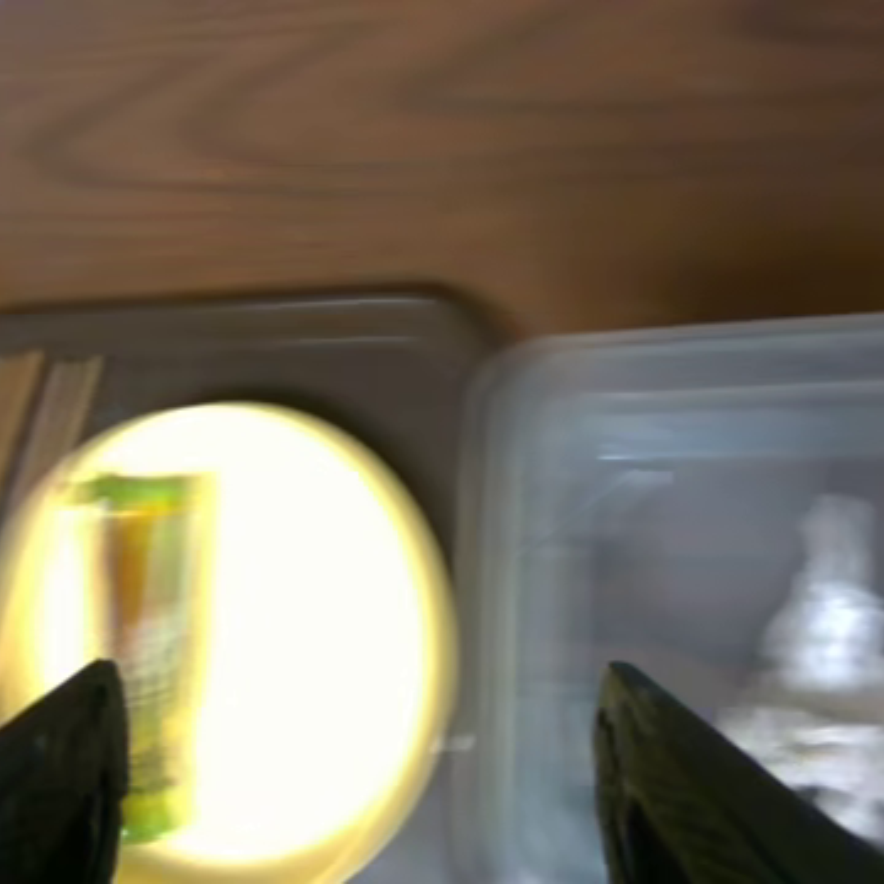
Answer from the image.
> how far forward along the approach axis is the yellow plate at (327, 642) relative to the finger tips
approx. 6.6 inches
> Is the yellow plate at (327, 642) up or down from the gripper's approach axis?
down
